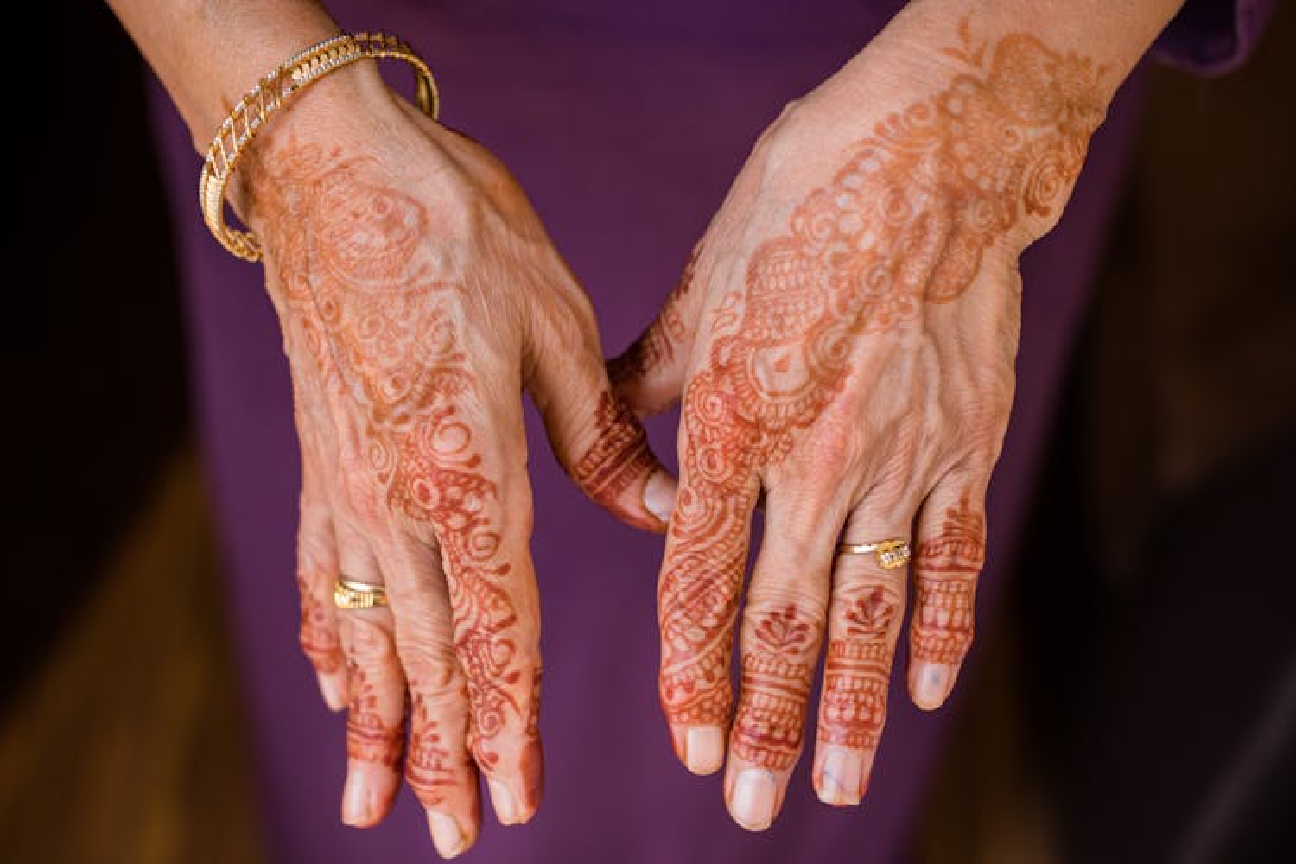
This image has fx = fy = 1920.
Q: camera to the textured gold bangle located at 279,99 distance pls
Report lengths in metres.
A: 0.474 metres.
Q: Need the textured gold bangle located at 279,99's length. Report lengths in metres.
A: 0.062 metres.
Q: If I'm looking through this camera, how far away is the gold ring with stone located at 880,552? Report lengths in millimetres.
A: 473 millimetres.
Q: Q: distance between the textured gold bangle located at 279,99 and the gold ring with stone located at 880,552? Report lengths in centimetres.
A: 18.5 centimetres.
